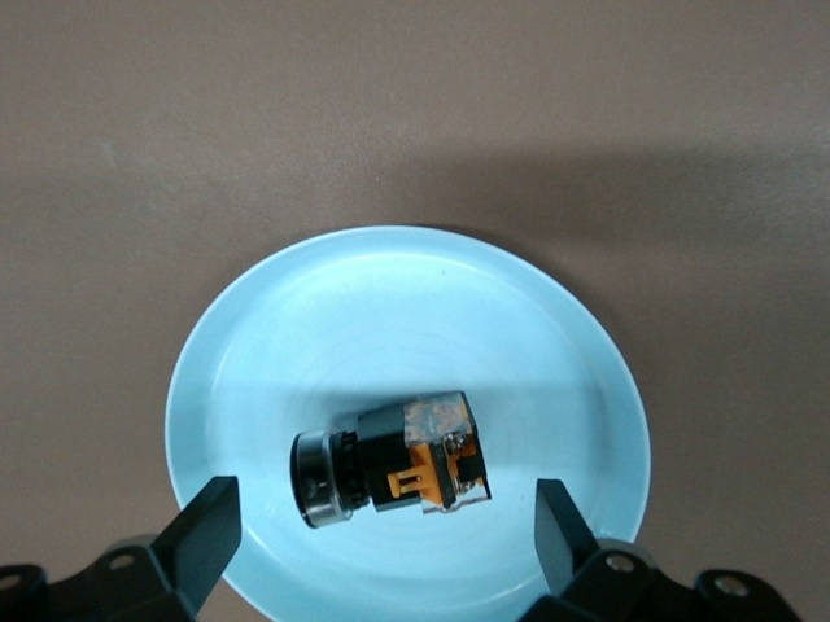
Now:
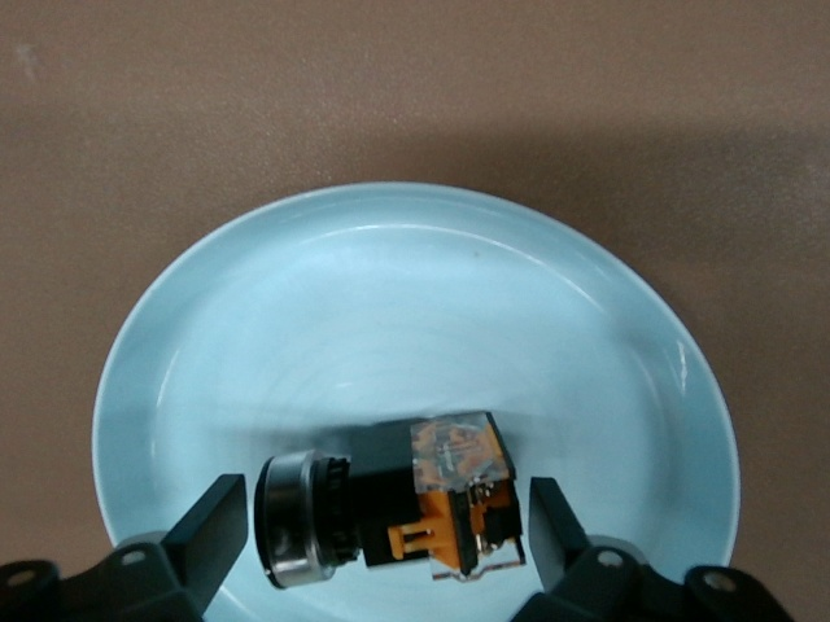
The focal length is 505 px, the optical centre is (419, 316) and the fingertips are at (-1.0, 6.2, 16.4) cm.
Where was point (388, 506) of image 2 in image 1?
[387, 459]
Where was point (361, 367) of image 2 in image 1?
[364, 362]
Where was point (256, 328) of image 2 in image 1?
[282, 337]
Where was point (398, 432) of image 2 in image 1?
[394, 410]
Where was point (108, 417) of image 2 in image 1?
[176, 409]
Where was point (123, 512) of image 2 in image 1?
[188, 469]
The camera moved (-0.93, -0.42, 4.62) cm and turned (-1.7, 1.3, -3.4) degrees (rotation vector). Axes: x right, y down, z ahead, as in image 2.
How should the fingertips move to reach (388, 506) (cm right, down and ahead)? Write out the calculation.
Same point in image 1: (387, 459)
Lens distortion: small
With the camera's turn undone = (387, 459) rotated by (1.7, -1.3, 3.4) degrees = (368, 441)
Shift in y = 441 - 506 = -65 px
Pixels from centre = 441 - 316 = 125 px
Depth = (focal length * move down - pixels from centre * move ahead) / shift = (505 * (-0.42) - 125 * 4.62) / (-65) = (-212.1 - 577.5) / (-65) = -789.6 / (-65) = 12.1 cm
Right of the camera = (x - centre x) * depth / focal length = (388 - 419) * 12.1 / 505 = -0.7 cm
Down from the camera = (y - centre y) * depth / focal length = (506 - 316) * 12.1 / 505 = 4.6 cm
Offset = (right, down, depth) - fingertips = (-0.7, 4.6, 12.1) - (-1.0, 6.2, 16.4) = (0.3, -1.6, -4.3) cm
Between the fingers? no
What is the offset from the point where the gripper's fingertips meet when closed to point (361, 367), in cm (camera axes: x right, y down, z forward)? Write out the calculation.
Same point in image 1: (364, 362)
Lens distortion: small
With the camera's turn undone = (364, 362) rotated by (1.7, -1.3, 3.4) degrees = (350, 343)
Shift in y = 343 - 367 = -24 px
Pixels from centre = 343 - 316 = 27 px
Depth = (focal length * move down - pixels from centre * move ahead) / shift = (505 * (-0.42) - 27 * 4.62) / (-24) = (-212.1 - 124.74) / (-24) = -336.84 / (-24) = 14.0 cm
Right of the camera = (x - centre x) * depth / focal length = (361 - 419) * 14.0 / 505 = -1.6 cm
Down from the camera = (y - centre y) * depth / focal length = (367 - 316) * 14.0 / 505 = 1.4 cm
Offset = (right, down, depth) - fingertips = (-1.6, 1.4, 14.0) - (-1.0, 6.2, 16.4) = (-0.6, -4.8, -2.4) cm
Between the fingers? no
